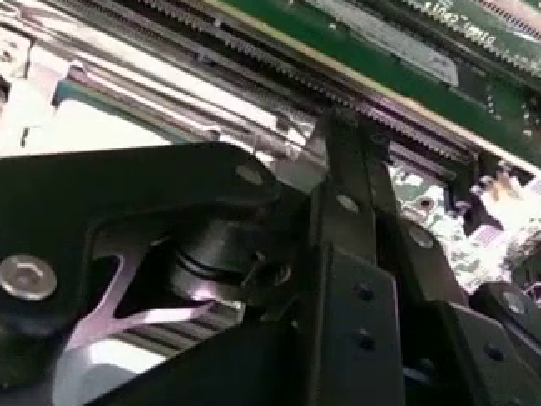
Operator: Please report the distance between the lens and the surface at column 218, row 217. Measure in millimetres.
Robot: 103
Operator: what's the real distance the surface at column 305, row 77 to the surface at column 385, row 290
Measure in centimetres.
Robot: 7.4
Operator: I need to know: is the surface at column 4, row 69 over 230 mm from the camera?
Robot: no
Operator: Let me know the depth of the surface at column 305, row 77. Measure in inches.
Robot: 6.0
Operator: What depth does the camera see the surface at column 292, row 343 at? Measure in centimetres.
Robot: 8.3
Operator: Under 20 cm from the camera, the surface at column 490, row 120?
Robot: yes
